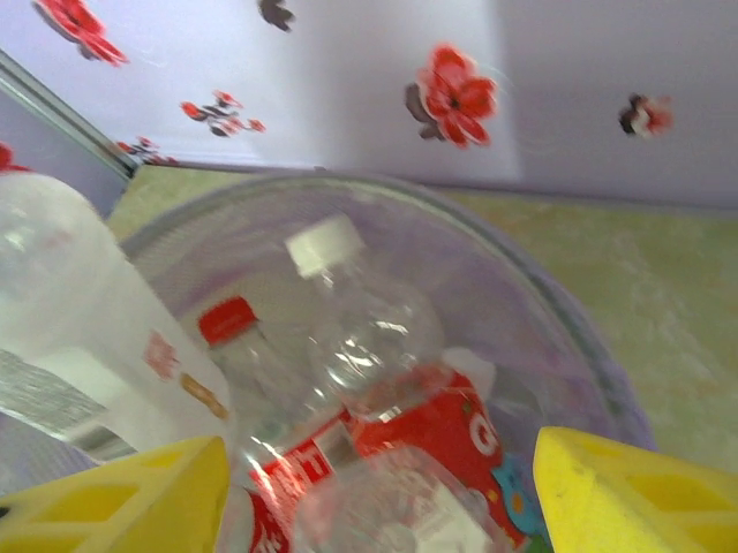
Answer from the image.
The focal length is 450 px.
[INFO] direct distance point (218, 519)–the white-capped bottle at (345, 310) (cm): 11
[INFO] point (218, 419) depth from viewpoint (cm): 22
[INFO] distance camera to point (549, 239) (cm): 44
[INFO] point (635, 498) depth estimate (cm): 6
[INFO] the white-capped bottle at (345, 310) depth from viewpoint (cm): 19
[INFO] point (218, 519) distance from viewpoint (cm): 9
